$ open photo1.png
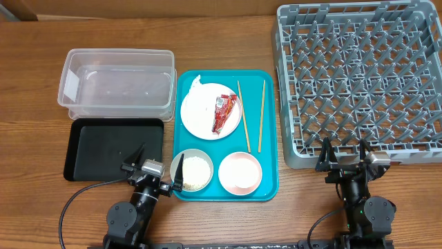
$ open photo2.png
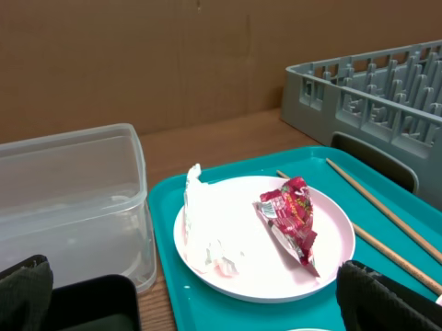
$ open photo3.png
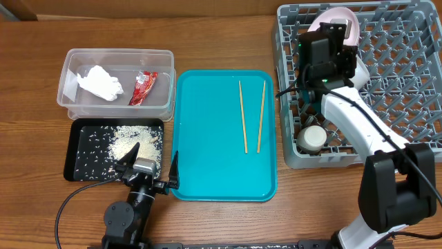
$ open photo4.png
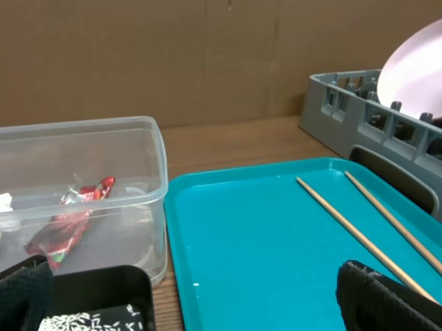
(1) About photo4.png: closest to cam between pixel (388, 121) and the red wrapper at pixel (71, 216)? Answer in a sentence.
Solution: Pretty sure it's the red wrapper at pixel (71, 216).
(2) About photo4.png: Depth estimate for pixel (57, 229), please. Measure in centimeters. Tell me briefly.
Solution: Approximately 22.5 centimeters.
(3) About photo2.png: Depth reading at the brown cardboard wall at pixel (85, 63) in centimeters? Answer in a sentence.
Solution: It's 51.0 centimeters away.
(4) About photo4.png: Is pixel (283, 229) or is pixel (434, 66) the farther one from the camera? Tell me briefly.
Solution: Pixel (434, 66), by depth.
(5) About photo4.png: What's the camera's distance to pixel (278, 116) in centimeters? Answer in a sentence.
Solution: It's roughly 68.4 centimeters from the lens.
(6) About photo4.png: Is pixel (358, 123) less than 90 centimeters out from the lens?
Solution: yes
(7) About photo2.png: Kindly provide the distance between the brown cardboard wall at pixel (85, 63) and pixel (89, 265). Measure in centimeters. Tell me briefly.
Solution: About 39.5 centimeters, straight-line.
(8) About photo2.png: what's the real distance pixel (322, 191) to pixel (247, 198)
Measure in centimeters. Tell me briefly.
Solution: Estimated: 10.2 centimeters.
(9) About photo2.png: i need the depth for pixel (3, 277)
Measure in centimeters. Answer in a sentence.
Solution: It's roughly 7.0 centimeters from the lens.
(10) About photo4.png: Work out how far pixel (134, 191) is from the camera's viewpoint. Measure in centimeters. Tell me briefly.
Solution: Roughly 40.7 centimeters from the viewpoint.
